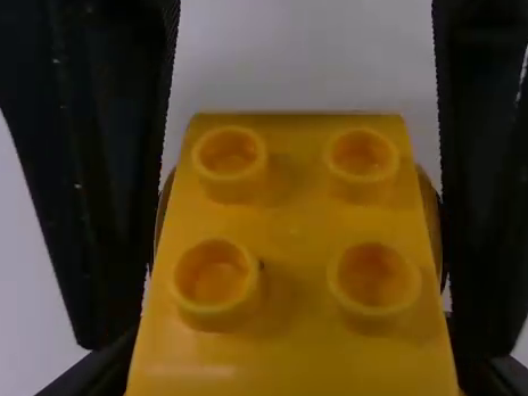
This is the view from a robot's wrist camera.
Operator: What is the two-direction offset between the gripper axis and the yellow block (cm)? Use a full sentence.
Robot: Depth aside, aligning with the yellow block needs a move of 0.0 centimetres to the left and 3.3 centimetres up.
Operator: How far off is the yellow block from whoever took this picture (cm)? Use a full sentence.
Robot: The depth of the yellow block is 5.3 centimetres.
